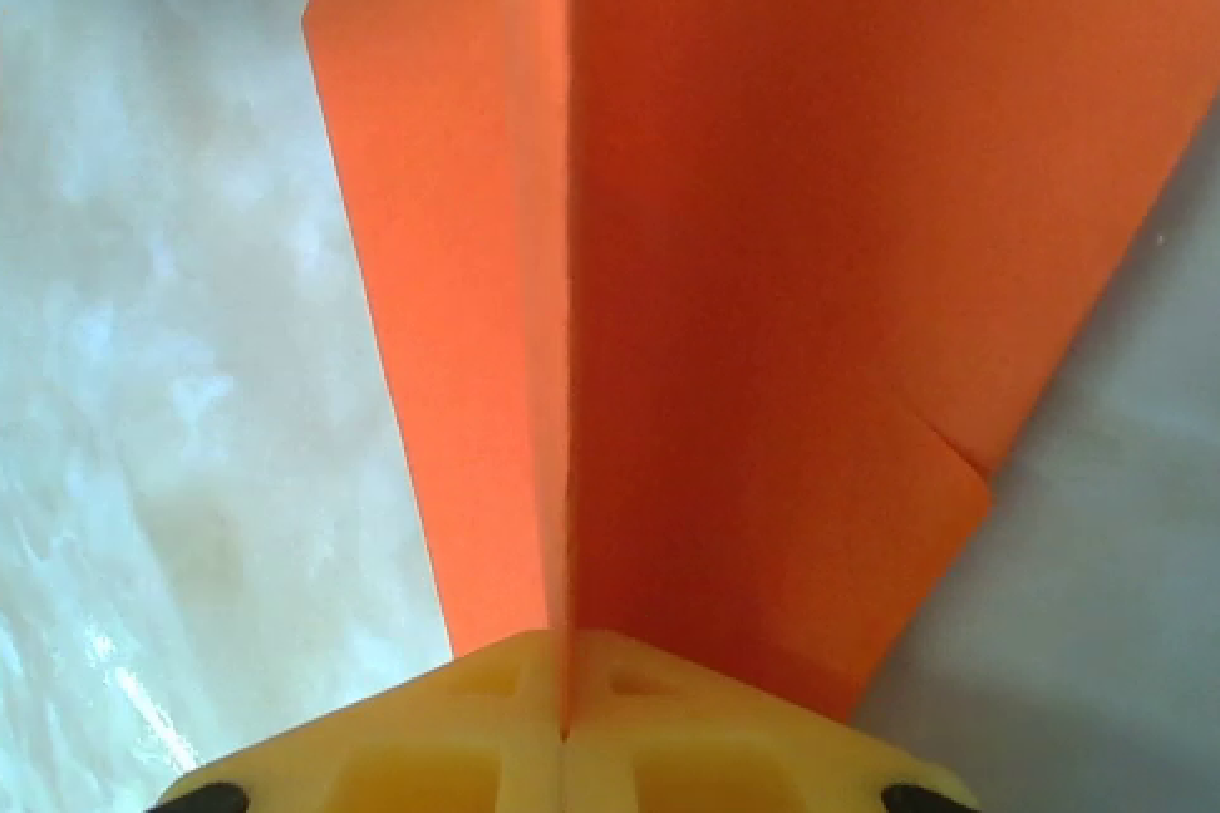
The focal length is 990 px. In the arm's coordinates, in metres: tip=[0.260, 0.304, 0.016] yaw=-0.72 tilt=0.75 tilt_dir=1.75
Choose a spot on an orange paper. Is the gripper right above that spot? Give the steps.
Orange paper: at (774, 43)
Where the gripper would land: (601, 663)
Error right in the picture ≈ 0.020 m
Error up in the picture ≈ 0.056 m
Picture right, in the arm's axes = (cos(yaw), sin(yaw)) = (cos(-0.72), sin(-0.72)) = (0.752, -0.659)
Picture up, in the arm's axes = (-sin(yaw), cos(yaw)) = (0.659, 0.752)
Move = error right · picture right + error up · picture up = 0.020 · (0.752, -0.659) + 0.056 · (0.659, 0.752) = (0.052, 0.029) m
Goal = tip + move = (0.260, 0.304) + (0.052, 0.029) = (0.312, 0.333) m
Distance to move = √(0.052² + 0.029²) = 0.060 m
Lined up (within 0.02 m)? 0.060 ≥ 0.02, so no
